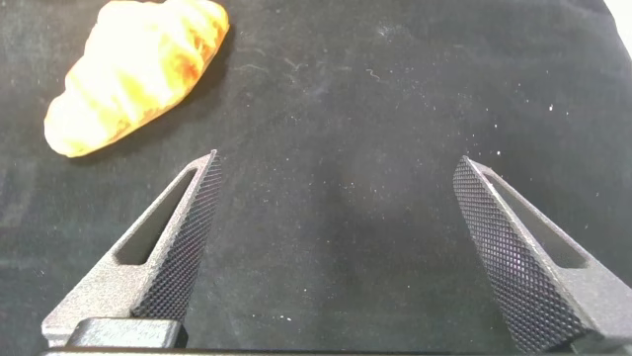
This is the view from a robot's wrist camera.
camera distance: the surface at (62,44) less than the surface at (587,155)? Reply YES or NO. NO
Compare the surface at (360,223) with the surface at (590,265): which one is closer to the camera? surface at (590,265)
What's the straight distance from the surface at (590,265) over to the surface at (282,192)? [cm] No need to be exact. 16
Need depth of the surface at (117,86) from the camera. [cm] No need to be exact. 20
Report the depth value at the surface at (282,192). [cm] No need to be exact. 21
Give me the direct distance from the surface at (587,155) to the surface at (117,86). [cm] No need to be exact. 32
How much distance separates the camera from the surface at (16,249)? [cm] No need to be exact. 20
